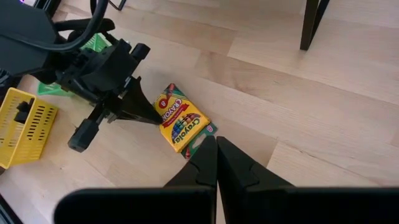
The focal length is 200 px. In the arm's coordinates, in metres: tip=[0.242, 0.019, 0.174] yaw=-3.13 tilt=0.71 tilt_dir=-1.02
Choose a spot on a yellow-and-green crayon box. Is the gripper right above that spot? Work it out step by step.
Yellow-and-green crayon box: pixel (181, 126)
Where the gripper would land: (261, 153)
Error right in the picture ≈ -0.111 m
Error up in the picture ≈ 0.039 m
Picture right, in the arm's axes = (cos(yaw), sin(yaw)) = (cos(-3.13), sin(-3.13)) = (-1.000, -0.012)
Picture up, in the arm's axes = (-sin(yaw), cos(yaw)) = (0.012, -1.000)
Move = error right * picture right + error up * picture up = -0.111 * (-1.000, -0.012) + 0.039 * (0.012, -1.000) = (0.111, -0.038) m
New position = tip + move = (0.242, 0.019) + (0.111, -0.038) = (0.353, -0.019) m
Distance to move = sqrt(0.111^2 + (-0.038)^2) = 0.117 m
Lined up (within 0.02 m)? 0.117 >= 0.02, so no
